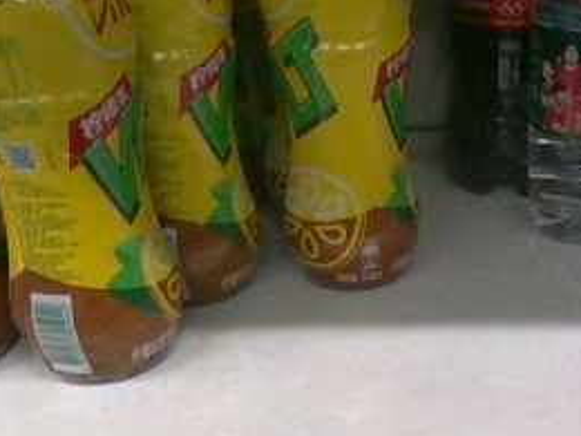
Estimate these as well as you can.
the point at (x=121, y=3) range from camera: 34.8 centimetres
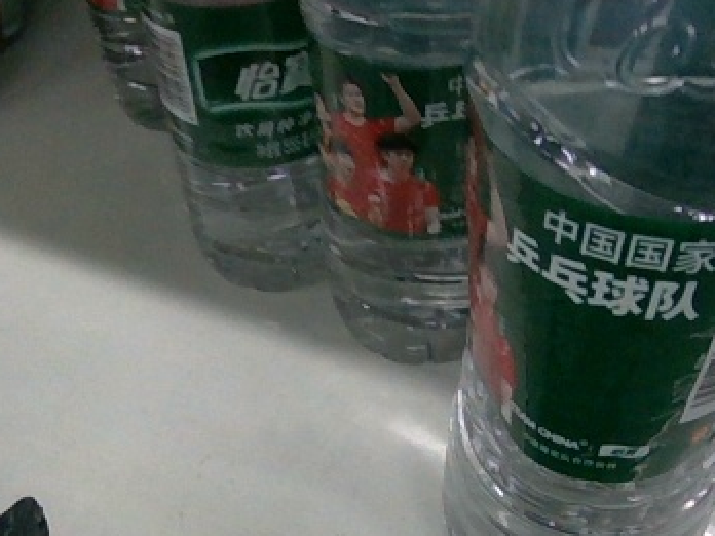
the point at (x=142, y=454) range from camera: 25.7 centimetres
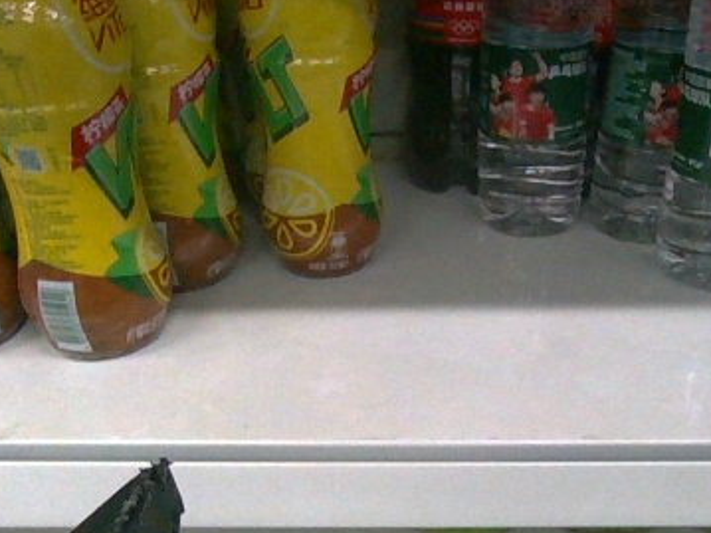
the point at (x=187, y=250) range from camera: 42.6 centimetres
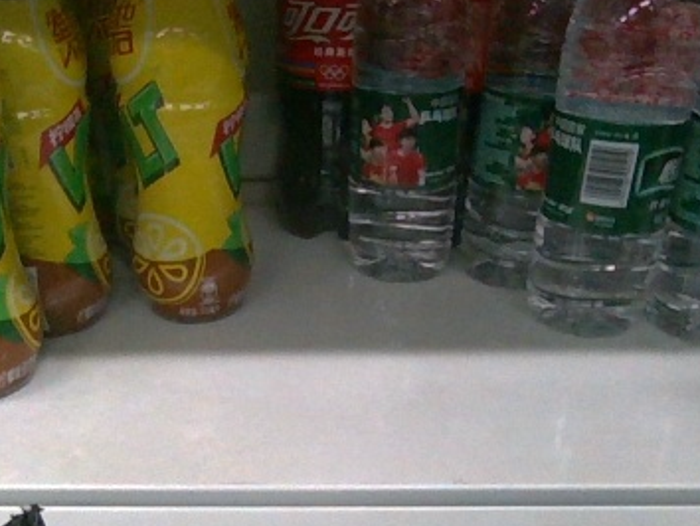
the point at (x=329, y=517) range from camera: 30.9 centimetres
